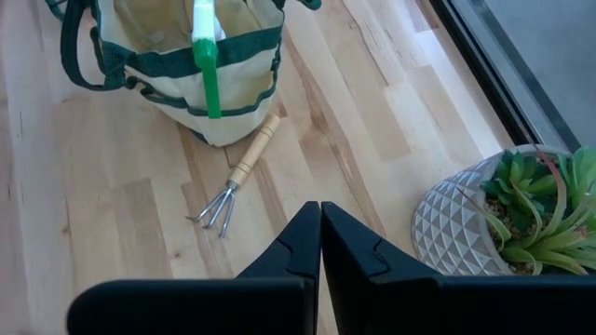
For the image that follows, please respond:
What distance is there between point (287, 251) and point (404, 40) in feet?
1.454

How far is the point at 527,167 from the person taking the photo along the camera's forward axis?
0.774ft

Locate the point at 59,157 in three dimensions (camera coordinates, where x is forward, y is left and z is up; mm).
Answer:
(338, 267, 9)

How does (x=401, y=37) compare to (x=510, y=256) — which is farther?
(x=401, y=37)

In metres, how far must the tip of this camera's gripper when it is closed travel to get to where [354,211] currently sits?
0.249

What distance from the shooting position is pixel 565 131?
4.725 feet

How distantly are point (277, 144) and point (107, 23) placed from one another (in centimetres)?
20.6

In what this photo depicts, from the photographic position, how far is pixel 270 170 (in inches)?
13.98

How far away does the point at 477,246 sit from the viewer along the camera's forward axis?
23.3 cm

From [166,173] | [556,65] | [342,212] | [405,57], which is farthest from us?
[556,65]

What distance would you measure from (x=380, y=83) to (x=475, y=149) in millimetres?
149

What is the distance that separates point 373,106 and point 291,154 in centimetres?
12.9

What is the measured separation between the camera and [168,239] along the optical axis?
32.2 cm

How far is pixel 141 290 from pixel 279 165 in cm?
32.4

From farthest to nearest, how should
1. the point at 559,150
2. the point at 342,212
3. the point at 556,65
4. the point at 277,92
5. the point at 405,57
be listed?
the point at 556,65
the point at 405,57
the point at 277,92
the point at 559,150
the point at 342,212

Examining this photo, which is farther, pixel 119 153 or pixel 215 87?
pixel 119 153

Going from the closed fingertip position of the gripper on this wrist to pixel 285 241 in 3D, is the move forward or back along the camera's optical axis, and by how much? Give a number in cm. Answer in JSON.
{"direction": "back", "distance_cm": 3.4}

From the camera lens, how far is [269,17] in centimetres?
25.0

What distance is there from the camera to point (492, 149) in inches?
15.35

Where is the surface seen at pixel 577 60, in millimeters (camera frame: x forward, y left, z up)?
(1585, -1489, 560)

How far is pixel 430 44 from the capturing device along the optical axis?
434 mm

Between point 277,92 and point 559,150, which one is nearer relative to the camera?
point 559,150

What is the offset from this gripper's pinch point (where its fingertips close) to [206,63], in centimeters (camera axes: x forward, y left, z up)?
(8.5, 6.9, 8.4)

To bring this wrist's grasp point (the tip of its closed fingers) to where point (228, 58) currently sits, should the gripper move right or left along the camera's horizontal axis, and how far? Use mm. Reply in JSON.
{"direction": "left", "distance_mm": 58}

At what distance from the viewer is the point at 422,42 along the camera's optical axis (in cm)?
43.4

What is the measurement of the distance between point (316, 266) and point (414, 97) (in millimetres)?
391

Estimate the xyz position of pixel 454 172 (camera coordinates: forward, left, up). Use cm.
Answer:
(37.5, -19.7, -0.8)
